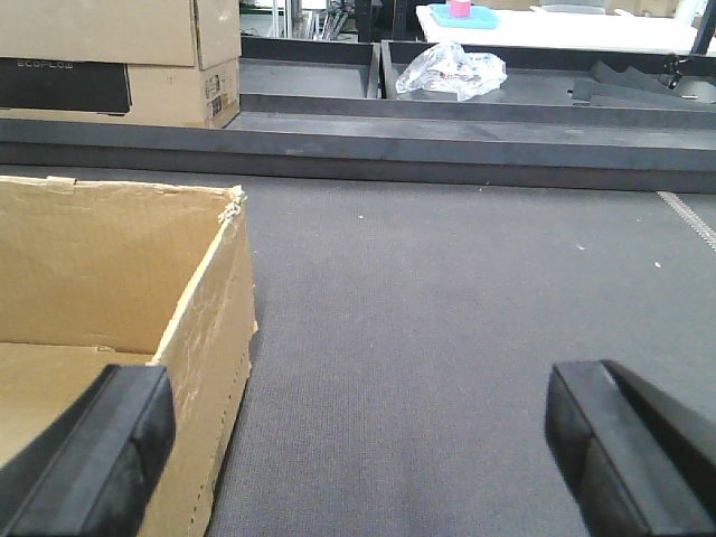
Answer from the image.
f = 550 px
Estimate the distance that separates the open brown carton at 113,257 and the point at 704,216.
Best guess: 82.4 centimetres.
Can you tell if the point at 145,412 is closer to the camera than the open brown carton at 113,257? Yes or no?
yes
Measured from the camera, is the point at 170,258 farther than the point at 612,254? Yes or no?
no
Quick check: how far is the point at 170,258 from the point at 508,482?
Around 33.3 centimetres.
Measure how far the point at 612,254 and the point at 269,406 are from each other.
Around 51.3 centimetres, point to point.
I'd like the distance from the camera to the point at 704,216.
Roughly 84.4 centimetres from the viewpoint.
